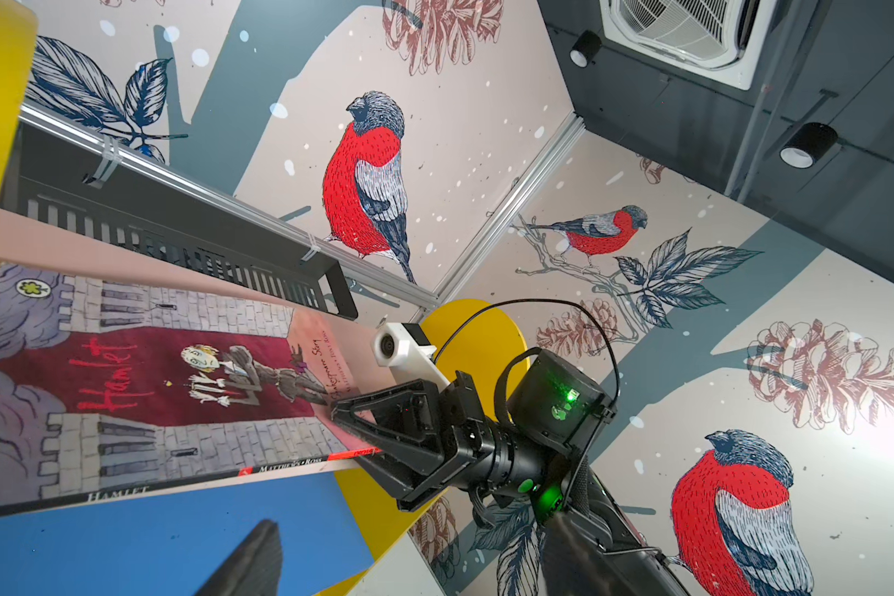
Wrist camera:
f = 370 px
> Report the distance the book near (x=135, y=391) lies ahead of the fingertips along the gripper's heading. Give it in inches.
around 3.9 in
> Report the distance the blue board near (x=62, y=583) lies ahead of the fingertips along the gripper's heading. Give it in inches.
around 5.6 in
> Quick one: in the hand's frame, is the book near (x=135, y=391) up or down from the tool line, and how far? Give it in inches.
1.2 in down
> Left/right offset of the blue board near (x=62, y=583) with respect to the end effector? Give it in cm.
30.9 cm to the left
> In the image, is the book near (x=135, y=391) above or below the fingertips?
above
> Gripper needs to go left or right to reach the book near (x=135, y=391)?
left
